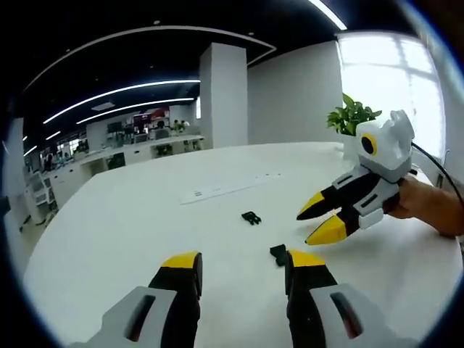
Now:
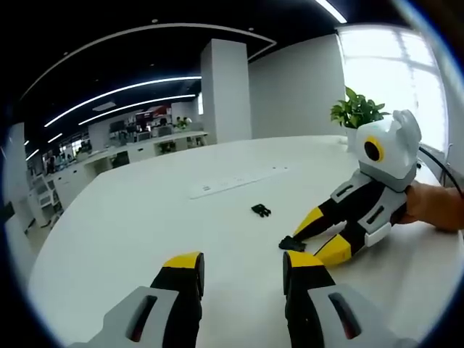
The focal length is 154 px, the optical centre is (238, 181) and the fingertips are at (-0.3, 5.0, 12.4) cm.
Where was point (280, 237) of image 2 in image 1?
[271, 244]
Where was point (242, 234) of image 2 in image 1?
[233, 241]
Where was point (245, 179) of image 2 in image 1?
[238, 185]
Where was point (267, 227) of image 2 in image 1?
[258, 235]
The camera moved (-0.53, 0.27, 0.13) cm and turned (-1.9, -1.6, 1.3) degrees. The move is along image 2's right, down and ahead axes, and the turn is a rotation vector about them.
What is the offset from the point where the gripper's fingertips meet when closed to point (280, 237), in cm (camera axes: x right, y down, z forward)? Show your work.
In image 1: (271, 244)
Lens distortion: small
With the camera's turn undone = (271, 244) rotated by (1.9, 1.6, -1.3) degrees = (276, 238)
Shift in x = 276 − 280 = -4 px, too small to triangulate
Depth by eye ≈ 17.5 cm
Right of the camera ≈ 5.1 cm
Down from the camera ≈ 6.9 cm
Offset = (right, down, depth) − fingertips = (5.1, 6.9, 17.5) − (-0.3, 5.0, 12.4) = (5.4, 1.9, 5.1) cm
Would the fingertips close on that exact spot? no
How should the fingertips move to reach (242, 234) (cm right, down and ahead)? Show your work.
In image 1: (233, 241)
Lens distortion: small
With the camera's turn undone = (233, 241) rotated by (1.9, 1.6, -1.3) degrees = (239, 235)
Shift in x = 239 − 242 = -3 px, too small to triangulate
Depth by eye ≈ 18.5 cm
Right of the camera ≈ 0.5 cm
Down from the camera ≈ 6.7 cm
Offset = (right, down, depth) − fingertips = (0.5, 6.7, 18.5) − (-0.3, 5.0, 12.4) = (0.8, 1.7, 6.1) cm
Would the fingertips close on that exact spot? no
